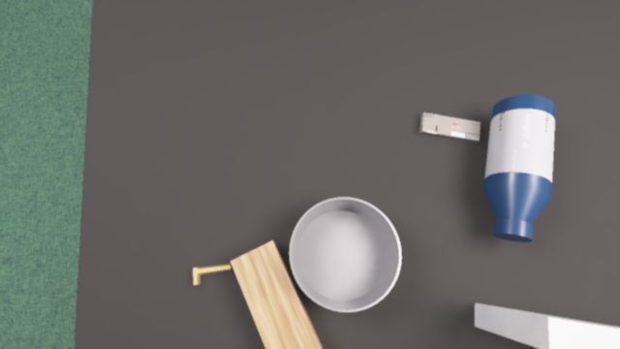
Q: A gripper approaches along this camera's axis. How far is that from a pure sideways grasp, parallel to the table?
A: 74 degrees
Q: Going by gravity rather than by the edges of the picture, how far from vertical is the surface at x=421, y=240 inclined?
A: 90 degrees
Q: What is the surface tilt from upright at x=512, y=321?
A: 0 degrees
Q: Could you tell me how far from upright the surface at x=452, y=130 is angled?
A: 88 degrees
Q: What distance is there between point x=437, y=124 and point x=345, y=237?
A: 153 mm
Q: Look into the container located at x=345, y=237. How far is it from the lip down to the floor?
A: 34 mm
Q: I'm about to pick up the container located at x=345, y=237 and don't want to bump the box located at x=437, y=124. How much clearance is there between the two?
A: 106 mm
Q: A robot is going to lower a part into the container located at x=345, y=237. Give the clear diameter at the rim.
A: 91 mm
